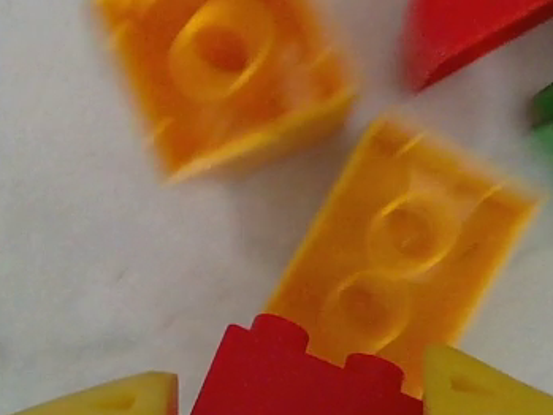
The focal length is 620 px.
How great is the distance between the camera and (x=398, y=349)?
0.368ft

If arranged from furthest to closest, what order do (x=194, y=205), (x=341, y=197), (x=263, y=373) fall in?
(x=194, y=205), (x=341, y=197), (x=263, y=373)

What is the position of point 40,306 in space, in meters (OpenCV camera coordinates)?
(-0.052, 0.022, 0.138)

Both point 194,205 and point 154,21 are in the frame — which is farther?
point 194,205

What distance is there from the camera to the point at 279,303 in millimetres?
112

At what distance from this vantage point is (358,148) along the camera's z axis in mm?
110

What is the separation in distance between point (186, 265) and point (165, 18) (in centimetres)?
5.8

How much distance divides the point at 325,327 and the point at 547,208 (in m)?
0.054

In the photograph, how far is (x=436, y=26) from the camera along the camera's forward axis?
0.325 feet

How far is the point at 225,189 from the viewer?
0.134 metres

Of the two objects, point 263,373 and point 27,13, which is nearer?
point 263,373

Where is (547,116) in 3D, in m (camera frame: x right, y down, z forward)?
(0.054, -0.018, 0.122)

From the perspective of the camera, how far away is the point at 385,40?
0.428 feet

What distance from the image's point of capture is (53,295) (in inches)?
5.42

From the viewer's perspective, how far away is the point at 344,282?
0.364 feet

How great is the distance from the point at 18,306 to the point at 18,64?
5.4 centimetres
